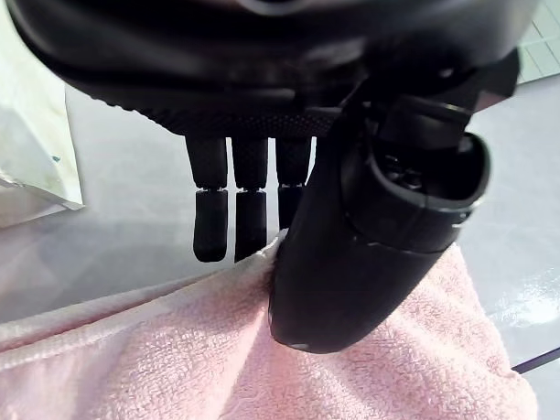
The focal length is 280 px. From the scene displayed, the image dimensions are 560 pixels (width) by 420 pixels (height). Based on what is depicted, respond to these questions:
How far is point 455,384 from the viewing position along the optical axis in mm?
102

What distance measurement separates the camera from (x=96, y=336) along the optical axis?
0.109 m

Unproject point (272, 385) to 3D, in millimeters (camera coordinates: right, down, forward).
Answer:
(-3, 70, 108)

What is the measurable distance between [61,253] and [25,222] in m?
0.038

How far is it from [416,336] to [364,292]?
0.252 feet

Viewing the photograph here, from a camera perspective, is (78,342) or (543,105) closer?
(78,342)

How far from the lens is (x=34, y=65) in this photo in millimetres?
198

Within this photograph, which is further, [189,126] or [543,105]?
[543,105]

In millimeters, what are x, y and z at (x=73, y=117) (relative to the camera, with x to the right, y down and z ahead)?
(-164, -73, 235)

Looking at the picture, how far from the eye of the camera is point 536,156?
8.35 inches

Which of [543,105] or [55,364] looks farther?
[543,105]

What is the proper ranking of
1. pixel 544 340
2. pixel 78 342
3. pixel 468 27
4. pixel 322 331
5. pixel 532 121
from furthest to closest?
pixel 532 121 > pixel 544 340 > pixel 78 342 > pixel 322 331 > pixel 468 27

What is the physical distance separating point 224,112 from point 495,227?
0.714ft

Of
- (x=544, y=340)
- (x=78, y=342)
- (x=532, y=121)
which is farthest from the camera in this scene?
(x=532, y=121)

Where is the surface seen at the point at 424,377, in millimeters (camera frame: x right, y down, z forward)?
(57, 66, 104)

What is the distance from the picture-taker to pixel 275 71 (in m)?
0.054

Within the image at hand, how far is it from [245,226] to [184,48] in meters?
0.090

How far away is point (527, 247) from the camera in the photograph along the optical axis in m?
0.190

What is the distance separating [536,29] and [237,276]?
0.360 metres

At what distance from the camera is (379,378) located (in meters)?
0.107

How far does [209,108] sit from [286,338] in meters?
0.067

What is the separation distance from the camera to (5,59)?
0.170 m

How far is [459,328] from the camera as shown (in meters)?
0.120
